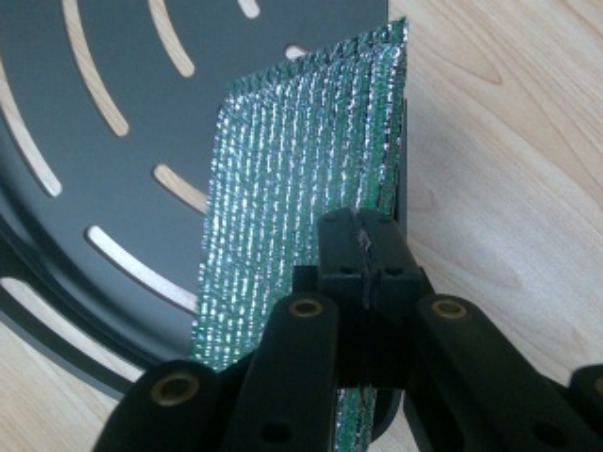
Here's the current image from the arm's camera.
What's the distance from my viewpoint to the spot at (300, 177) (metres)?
About 0.143 metres.
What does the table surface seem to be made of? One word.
Wood
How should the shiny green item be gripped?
Grip it gently near an edge so it doesn't get crushed or bent.
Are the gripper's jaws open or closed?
Closed or nearly closed
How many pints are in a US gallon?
8 pints
